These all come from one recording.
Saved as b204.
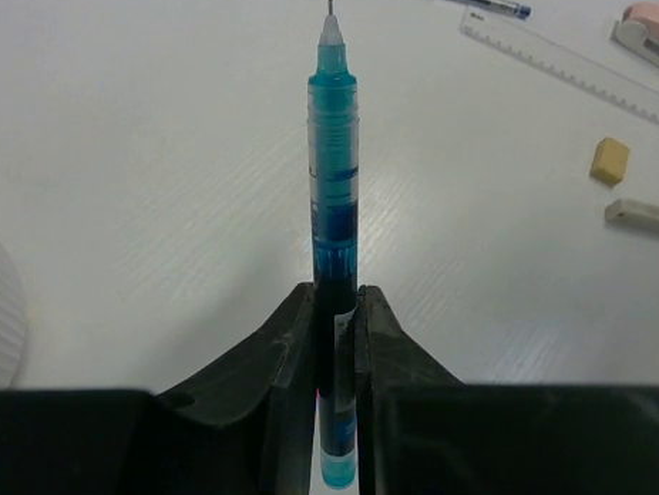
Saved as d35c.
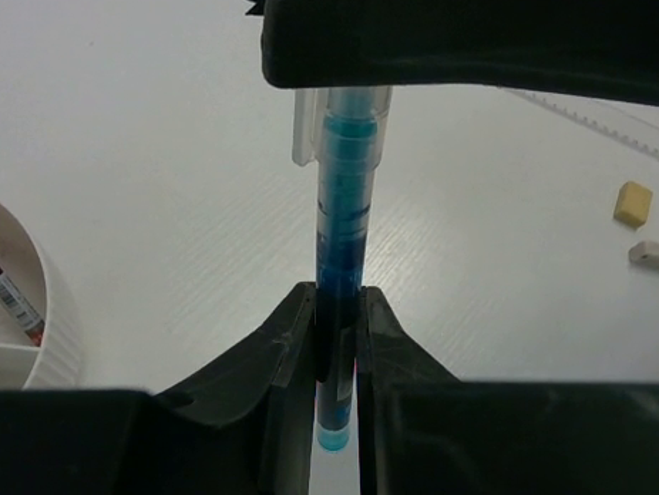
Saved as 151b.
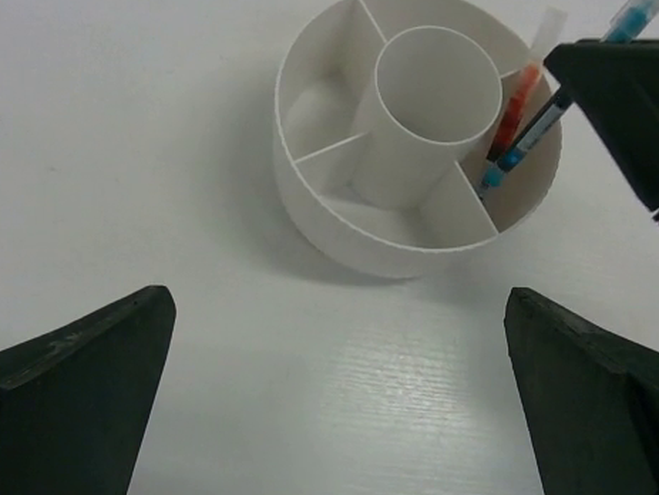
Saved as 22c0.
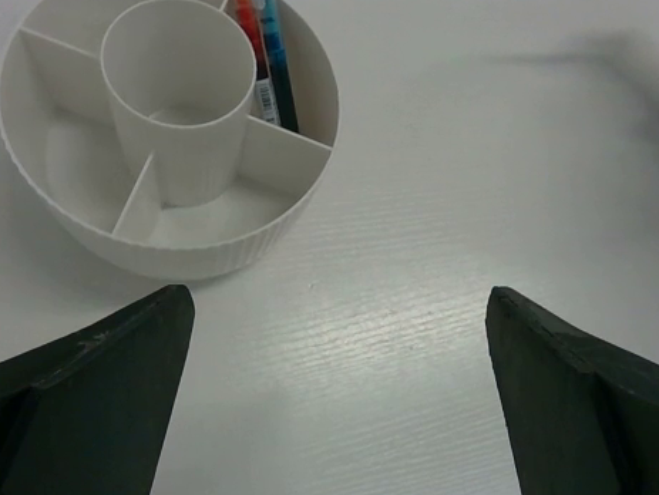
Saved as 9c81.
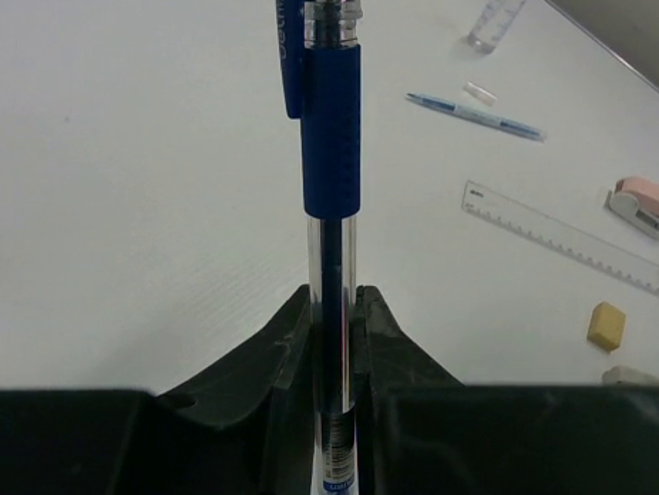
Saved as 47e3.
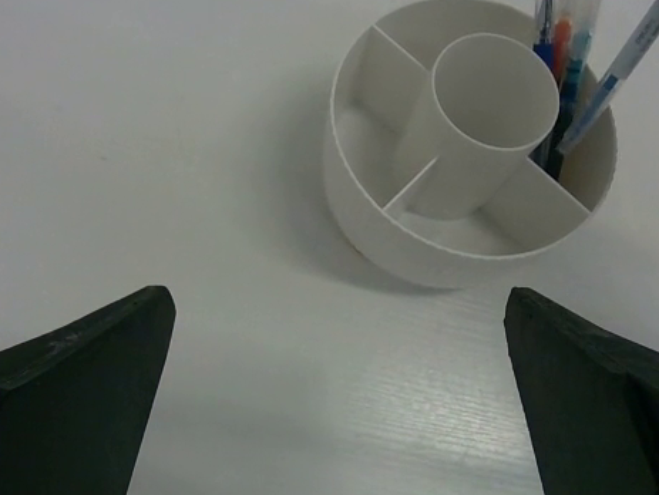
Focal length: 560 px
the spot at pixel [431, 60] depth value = 30.6 centimetres.
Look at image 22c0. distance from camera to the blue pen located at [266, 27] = 27.5 centimetres.
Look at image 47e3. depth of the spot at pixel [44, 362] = 9.6 centimetres.
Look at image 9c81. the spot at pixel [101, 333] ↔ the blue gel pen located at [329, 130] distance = 28.1 centimetres.
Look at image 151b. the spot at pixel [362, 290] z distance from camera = 33.9 centimetres.
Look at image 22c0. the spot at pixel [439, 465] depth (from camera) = 32.0 centimetres.
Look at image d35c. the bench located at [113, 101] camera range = 39.1 centimetres.
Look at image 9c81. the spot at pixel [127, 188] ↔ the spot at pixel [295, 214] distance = 11.6 centimetres.
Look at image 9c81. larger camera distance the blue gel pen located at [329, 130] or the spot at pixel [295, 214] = The spot at pixel [295, 214].
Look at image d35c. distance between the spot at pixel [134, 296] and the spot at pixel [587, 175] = 35.3 centimetres.
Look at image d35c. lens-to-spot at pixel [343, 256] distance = 11.8 centimetres.
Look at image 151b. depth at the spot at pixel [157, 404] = 30.9 centimetres.
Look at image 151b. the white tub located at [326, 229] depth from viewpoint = 27.5 centimetres.
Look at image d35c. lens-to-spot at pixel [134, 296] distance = 34.1 centimetres.
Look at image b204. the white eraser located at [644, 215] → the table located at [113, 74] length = 38.1 centimetres.
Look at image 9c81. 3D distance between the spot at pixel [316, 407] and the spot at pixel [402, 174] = 35.1 centimetres.
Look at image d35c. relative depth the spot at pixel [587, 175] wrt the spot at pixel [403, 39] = 37.4 centimetres.
